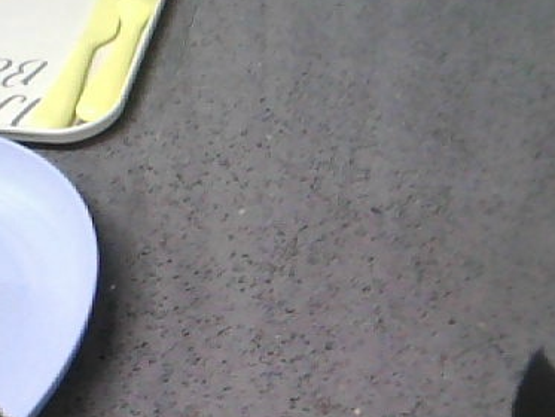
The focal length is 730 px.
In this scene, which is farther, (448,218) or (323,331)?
(448,218)

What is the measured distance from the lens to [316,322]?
1.047 feet

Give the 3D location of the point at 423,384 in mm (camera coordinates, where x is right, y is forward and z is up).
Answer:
(59, 297, -71)

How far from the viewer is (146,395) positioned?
293mm

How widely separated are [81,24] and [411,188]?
0.254 meters

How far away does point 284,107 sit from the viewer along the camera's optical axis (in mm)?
430

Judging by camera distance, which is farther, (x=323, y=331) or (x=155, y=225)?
(x=155, y=225)

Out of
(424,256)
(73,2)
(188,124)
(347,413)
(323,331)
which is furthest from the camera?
(73,2)

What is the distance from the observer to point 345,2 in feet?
1.686

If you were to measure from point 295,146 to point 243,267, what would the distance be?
0.091 m

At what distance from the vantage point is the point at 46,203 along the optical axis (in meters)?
0.344

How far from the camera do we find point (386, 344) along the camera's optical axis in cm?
31.1

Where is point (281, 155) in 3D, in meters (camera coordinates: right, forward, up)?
(0.002, 0.399, 0.029)

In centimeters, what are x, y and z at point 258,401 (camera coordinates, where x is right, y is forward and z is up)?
(-0.8, 29.1, -7.7)

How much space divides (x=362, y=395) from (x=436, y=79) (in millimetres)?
225

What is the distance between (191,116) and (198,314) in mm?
144

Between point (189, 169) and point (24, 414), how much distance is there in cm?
17.1

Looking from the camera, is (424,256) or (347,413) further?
(424,256)

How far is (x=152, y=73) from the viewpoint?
1.495 feet

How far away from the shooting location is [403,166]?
0.393 metres

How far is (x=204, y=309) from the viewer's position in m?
0.324

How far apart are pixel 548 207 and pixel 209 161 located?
0.174 meters

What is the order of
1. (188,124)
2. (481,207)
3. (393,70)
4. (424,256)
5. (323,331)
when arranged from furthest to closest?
(393,70) → (188,124) → (481,207) → (424,256) → (323,331)
